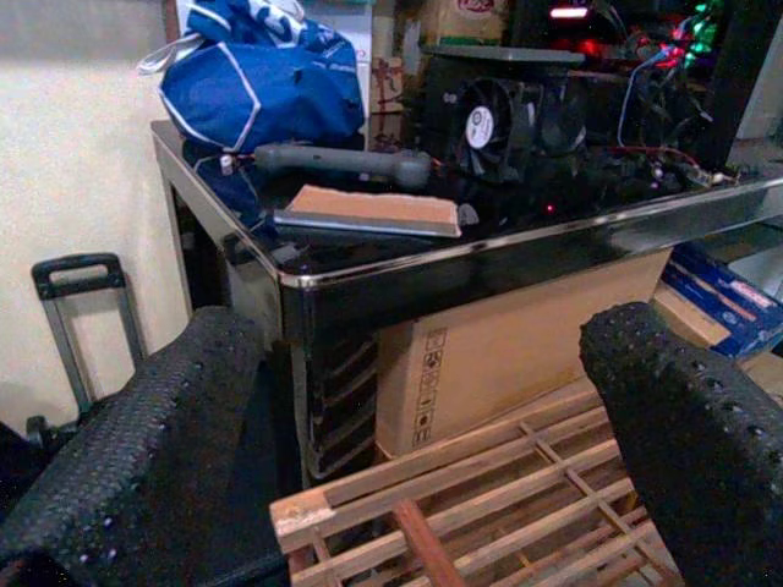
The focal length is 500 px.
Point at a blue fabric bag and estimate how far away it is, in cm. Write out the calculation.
Pixel: (267, 76)
Edge pixels: (165, 76), (356, 76)
Span in the image = 356 - 165 = 191 px
Real span ≈ 26.6 cm
Distance from the camera = focal length × real span / span in the image = 500 × 26.6 / 191 = 69.6 cm
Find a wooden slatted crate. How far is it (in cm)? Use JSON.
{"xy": [509, 502], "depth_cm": 47.5}
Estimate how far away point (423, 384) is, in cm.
51.4
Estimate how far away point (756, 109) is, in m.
0.63
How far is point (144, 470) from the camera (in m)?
0.06
